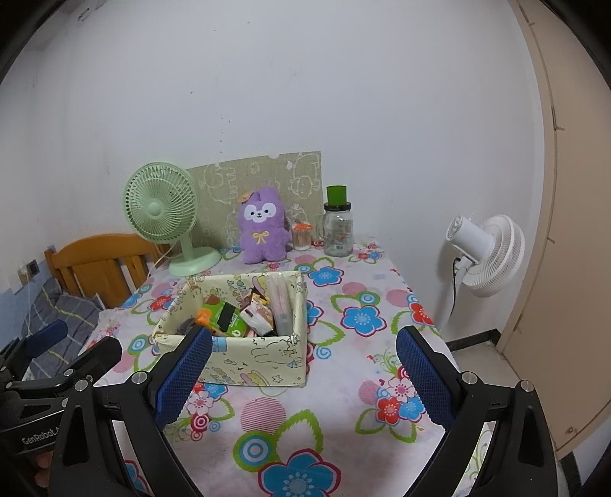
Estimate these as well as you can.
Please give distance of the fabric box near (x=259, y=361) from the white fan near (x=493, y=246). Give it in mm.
about 730 millimeters
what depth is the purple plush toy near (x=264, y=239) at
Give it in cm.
about 61.7 centimeters
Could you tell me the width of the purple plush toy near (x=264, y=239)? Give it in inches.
about 4.9 inches
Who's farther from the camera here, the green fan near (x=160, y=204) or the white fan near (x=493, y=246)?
the white fan
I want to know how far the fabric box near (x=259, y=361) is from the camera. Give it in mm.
about 255 millimeters
